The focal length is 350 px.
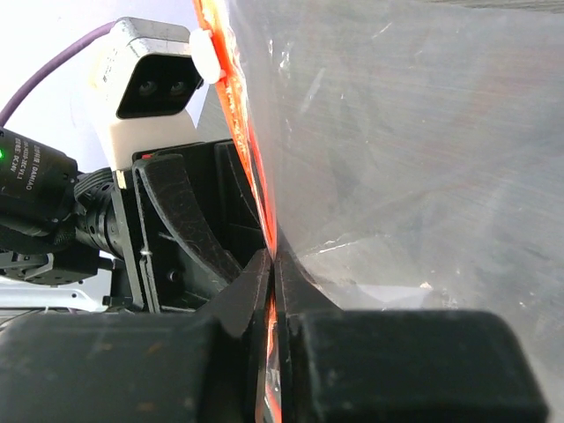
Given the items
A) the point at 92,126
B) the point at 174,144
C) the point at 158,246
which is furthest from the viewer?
the point at 92,126

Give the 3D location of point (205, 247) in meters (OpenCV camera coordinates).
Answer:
(-0.034, 0.015, 0.166)

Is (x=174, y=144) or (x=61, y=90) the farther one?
(x=61, y=90)

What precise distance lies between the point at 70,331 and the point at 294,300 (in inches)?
2.47

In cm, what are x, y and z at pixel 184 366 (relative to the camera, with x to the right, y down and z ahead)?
(-0.9, 1.5, 3.5)

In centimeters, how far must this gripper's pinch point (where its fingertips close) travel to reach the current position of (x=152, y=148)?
9.3

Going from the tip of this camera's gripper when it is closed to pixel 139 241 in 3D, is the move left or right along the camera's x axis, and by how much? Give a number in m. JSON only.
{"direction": "left", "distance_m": 0.071}

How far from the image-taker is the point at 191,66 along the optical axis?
0.565 ft

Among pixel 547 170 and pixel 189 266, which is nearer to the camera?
pixel 189 266

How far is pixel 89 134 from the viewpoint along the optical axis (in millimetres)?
677

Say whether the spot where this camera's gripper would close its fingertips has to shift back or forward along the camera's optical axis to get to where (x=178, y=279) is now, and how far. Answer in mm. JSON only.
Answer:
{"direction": "forward", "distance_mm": 35}

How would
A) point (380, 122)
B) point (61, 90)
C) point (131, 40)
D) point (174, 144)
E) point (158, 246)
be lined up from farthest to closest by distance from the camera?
point (61, 90), point (380, 122), point (174, 144), point (158, 246), point (131, 40)

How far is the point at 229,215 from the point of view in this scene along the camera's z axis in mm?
205

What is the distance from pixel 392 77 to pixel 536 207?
16.8cm

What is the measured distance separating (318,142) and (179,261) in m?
0.226

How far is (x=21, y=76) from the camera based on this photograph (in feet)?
1.941

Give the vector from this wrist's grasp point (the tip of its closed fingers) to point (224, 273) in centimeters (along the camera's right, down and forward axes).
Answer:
(-2.3, 1.0, 1.5)

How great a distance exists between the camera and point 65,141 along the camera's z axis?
66.4 centimetres

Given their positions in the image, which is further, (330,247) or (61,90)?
(61,90)

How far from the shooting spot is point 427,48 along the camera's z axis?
0.936ft

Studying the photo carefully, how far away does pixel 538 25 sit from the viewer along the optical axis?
0.723 ft

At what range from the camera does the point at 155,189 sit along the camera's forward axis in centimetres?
15.8

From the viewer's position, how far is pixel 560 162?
0.200 metres

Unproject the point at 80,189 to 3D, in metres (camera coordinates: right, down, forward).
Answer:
(-0.126, -0.016, 0.219)

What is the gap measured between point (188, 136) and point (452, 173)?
0.189 m

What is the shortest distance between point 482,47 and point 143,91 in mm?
237

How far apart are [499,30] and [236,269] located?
0.802ft
